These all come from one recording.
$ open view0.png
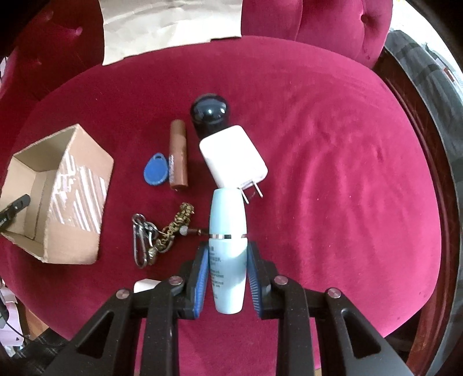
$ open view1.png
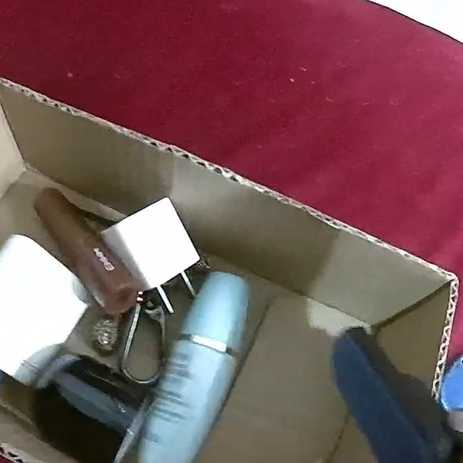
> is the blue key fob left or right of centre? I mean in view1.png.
right
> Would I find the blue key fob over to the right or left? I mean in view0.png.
left
